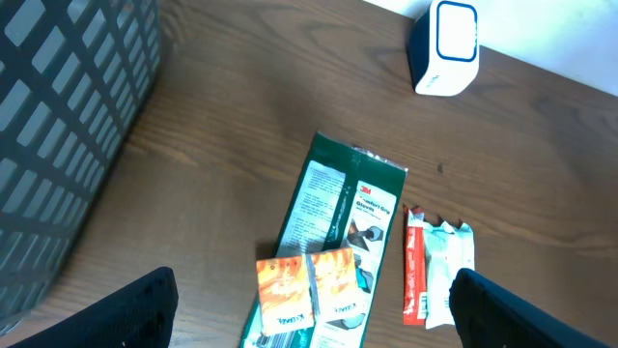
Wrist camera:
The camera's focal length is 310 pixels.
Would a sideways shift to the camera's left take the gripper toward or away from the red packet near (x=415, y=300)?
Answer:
away from
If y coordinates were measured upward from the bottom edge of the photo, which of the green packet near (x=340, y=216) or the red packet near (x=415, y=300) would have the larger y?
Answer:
the green packet
